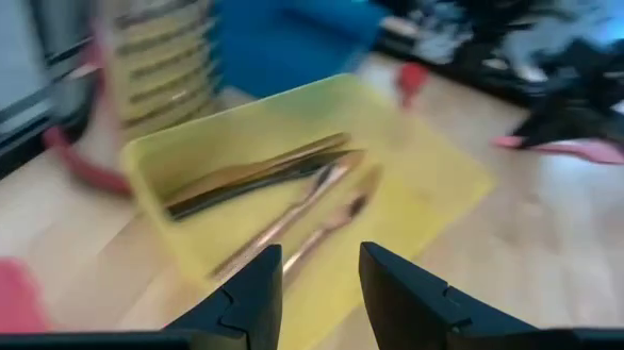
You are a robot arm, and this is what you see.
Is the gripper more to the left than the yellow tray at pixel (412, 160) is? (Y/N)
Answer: Y
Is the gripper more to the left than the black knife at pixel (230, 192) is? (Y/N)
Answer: N
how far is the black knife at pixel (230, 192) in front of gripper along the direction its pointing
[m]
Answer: 0.202
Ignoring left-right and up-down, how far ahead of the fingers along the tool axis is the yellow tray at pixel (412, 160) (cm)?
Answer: 24.6
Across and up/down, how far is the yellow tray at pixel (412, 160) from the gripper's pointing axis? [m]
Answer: right by 0.118 / down by 0.031
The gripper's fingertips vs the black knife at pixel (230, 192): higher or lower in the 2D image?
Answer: lower
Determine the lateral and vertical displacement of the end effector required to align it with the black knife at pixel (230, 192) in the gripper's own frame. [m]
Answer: left by 0.062 / down by 0.050
